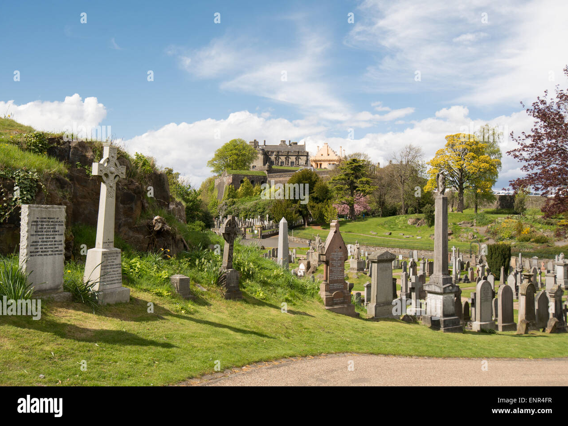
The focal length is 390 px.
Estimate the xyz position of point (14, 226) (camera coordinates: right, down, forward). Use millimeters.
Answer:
(-6062, 305, 8824)

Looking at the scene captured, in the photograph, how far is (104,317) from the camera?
278 inches

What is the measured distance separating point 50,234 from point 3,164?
3.23 m

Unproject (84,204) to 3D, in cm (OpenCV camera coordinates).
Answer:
(-556, -24, 1095)

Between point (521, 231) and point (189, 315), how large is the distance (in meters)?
35.4

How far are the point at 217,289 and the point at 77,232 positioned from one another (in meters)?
3.98

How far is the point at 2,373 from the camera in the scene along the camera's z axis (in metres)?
4.61

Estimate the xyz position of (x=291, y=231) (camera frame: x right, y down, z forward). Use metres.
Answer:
(0.97, 2.31, 50.19)

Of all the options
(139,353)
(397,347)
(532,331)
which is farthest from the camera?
(532,331)

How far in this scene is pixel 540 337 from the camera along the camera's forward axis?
1103 centimetres

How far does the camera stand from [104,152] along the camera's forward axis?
855 cm

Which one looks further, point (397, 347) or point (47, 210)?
point (397, 347)

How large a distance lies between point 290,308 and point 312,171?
57076 millimetres

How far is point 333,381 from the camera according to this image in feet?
18.9

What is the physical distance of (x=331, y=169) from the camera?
73.1 metres

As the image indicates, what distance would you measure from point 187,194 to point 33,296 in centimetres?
1833

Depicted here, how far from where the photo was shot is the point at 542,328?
12056 mm

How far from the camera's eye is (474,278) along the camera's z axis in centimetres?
2223

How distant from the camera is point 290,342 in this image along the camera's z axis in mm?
8015

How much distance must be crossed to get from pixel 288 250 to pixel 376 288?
724 centimetres

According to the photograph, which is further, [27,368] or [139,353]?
[139,353]
